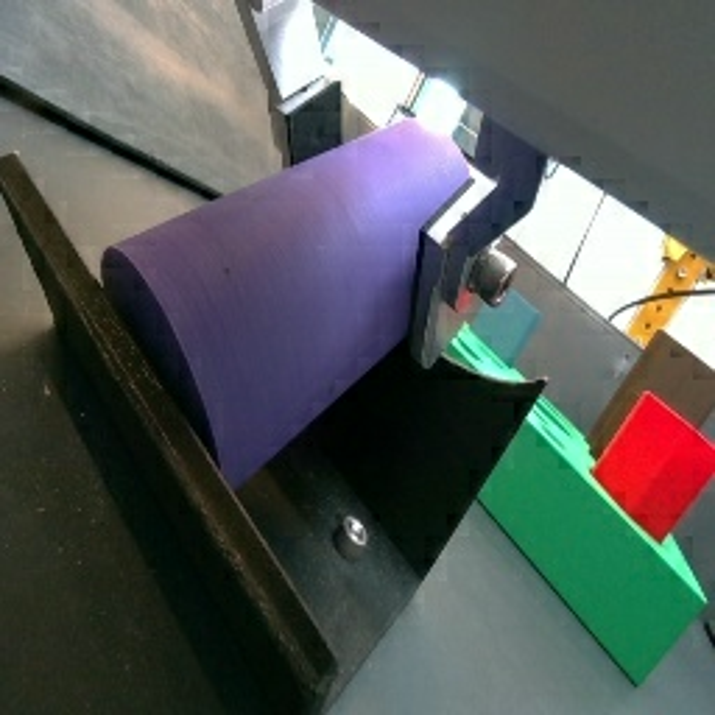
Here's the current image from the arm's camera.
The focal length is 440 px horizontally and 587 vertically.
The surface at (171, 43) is 0.065 m above the table.
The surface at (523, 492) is 0.022 m above the table.
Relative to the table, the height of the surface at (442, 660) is 0.000 m.
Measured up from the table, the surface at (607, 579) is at 0.024 m.
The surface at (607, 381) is 0.099 m above the table.
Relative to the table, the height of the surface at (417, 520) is 0.019 m.
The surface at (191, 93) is 0.048 m above the table.
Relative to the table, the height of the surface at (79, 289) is 0.036 m.
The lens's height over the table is 0.081 m.
